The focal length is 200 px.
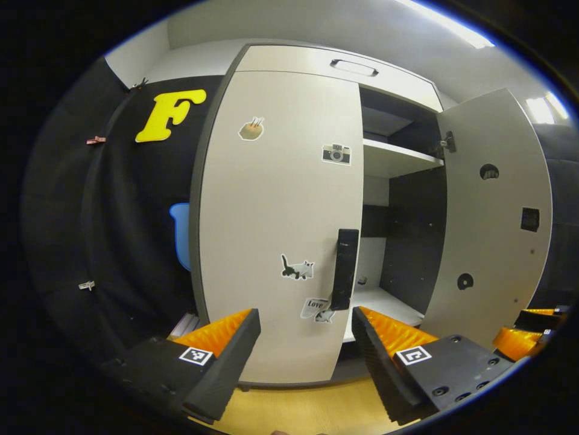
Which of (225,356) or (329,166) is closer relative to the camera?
(225,356)

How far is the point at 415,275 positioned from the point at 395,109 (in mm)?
503

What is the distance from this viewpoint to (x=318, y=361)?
30.0 cm

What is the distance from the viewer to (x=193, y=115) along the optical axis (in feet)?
1.998

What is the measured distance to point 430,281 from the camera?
0.357m

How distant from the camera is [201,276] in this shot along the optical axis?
264 mm

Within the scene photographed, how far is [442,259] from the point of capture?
0.319 meters

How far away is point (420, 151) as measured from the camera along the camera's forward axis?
40.9 cm

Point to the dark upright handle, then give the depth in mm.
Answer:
[344, 269], 249 mm

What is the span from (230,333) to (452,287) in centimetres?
42.5

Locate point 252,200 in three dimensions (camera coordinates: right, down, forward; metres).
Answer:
(-0.053, -0.027, 0.268)

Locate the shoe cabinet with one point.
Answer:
(307, 60)

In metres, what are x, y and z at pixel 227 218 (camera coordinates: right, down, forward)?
(-0.088, 0.001, 0.265)

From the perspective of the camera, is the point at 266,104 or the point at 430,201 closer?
the point at 266,104

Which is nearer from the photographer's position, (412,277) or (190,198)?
(190,198)

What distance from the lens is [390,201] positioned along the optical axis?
0.572 metres

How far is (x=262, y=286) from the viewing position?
27.4cm

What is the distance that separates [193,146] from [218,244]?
1.829ft

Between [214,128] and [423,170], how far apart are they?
0.499 metres
